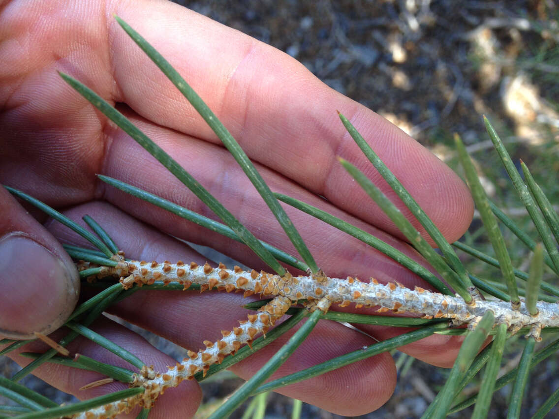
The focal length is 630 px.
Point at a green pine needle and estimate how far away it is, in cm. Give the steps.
Pixel: (226, 143)
Edge pixels: (119, 17), (316, 272)
Size in pixels = √((316 - 119)² + (272 - 17)²) = 322 px
Actual size ≈ 5.2 cm
Distance = focal length × actual size / size in pixels = 630 × 5.2 / 322 = 10.2 cm
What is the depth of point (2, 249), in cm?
12.1
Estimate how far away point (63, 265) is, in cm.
12.0
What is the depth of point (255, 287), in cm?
11.0
